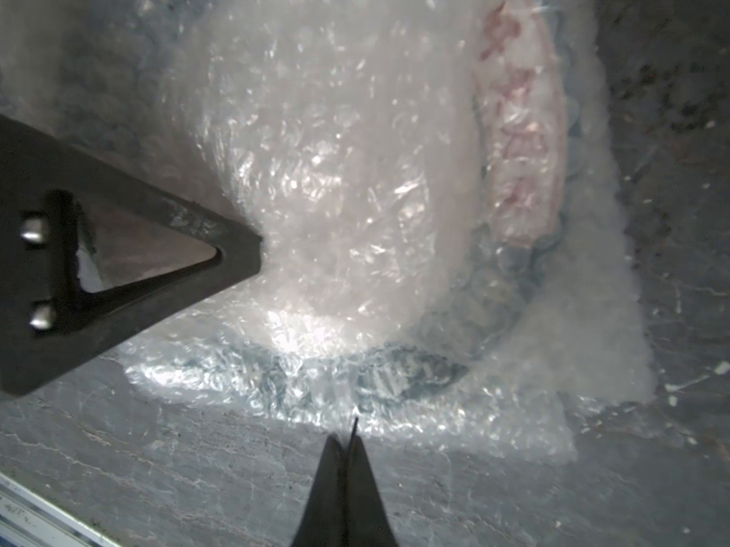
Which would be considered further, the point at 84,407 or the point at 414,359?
the point at 84,407

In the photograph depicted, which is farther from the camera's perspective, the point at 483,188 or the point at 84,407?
the point at 84,407

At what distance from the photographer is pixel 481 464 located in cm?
15.1

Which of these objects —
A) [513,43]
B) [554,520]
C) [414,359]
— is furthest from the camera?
[554,520]

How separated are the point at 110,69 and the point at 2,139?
68mm

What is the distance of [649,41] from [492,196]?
64 millimetres

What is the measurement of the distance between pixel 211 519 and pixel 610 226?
9.91 inches

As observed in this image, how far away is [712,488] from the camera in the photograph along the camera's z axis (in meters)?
0.142

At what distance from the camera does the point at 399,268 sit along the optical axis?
112 mm

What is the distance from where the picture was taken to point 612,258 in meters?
0.119

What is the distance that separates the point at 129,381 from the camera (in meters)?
0.162

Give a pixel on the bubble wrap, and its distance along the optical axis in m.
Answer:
(331, 166), 0.103 m

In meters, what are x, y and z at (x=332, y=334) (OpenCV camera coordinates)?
(-0.014, 0.024, 0.126)

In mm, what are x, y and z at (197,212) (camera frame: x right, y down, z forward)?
(-53, -18, 94)

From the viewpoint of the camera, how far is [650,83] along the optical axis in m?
0.104

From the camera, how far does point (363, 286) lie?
0.116 metres

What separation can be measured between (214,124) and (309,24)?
4.5 centimetres

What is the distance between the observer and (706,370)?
0.128 metres
